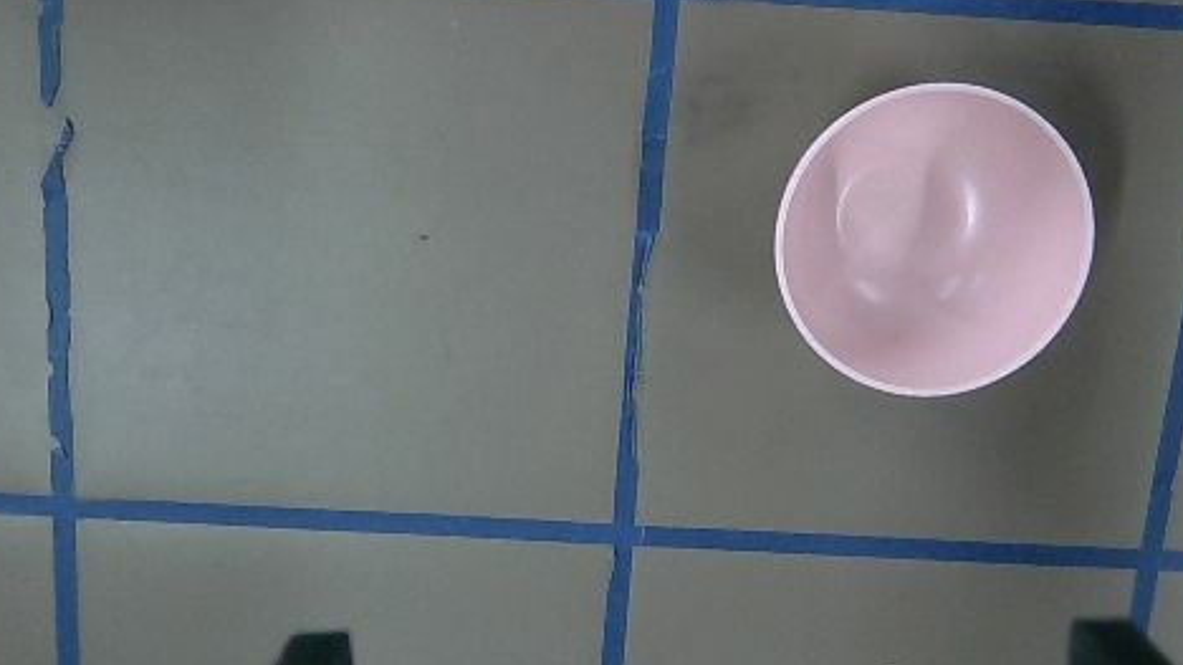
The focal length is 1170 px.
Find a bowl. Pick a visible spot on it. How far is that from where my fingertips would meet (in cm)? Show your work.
Where the fingertips would meet: pixel (704, 654), depth ~ 16.0 cm
Bowl: pixel (934, 228), depth ~ 48.6 cm
Ahead = object depth - fingertip depth = 48.6 - 16.0 = 32.6 cm
Right of the fingertips ~ 12.0 cm
Down from the fingertips ~ -5.9 cm
Straight-line distance = sqrt(ahead**2 + right**2 + down**2) = sqrt(32.6**2 + 12.0**2 + (-5.9)**2) = 35.2 cm
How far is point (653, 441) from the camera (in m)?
0.51
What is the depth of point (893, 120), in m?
0.47
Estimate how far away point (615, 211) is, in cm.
48.6
